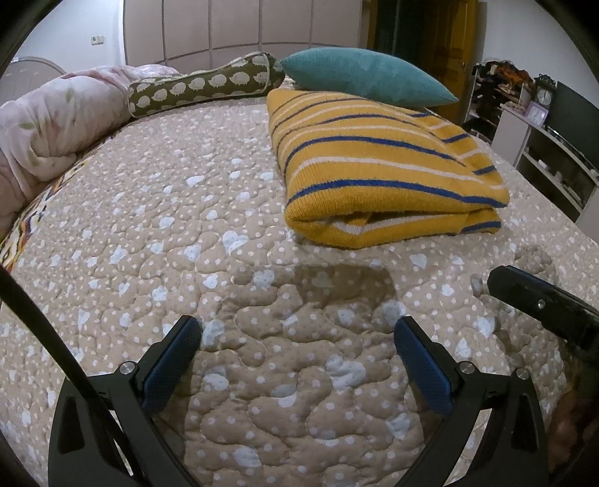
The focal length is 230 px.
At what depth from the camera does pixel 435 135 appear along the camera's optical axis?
6.96 inches

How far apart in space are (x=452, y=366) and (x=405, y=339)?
3.0 centimetres

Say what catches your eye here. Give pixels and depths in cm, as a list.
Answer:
- yellow striped sweater (382, 165): 12.4 cm
- quilted bedspread (187, 232): 14.9 cm
- teal pillow (367, 75): 38.2 cm

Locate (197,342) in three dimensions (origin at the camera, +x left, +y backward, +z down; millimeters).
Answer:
(48, -97, 44)

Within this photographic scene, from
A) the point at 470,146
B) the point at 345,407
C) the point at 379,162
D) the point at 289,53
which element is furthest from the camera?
the point at 289,53

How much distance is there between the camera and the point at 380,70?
0.376m

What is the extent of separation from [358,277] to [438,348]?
0.061 m

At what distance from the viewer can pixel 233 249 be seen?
0.456 ft

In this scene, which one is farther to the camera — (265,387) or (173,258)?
(173,258)

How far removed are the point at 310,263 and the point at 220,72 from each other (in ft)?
1.719

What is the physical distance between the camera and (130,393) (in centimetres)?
4.8

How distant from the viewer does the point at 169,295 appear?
116 mm

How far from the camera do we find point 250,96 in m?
0.452

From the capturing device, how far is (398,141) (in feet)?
0.453

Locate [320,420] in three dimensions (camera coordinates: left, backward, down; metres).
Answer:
(-0.009, -0.075, 0.069)

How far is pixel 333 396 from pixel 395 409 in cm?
2.9

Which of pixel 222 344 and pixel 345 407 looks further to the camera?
pixel 222 344

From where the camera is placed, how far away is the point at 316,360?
0.310 ft
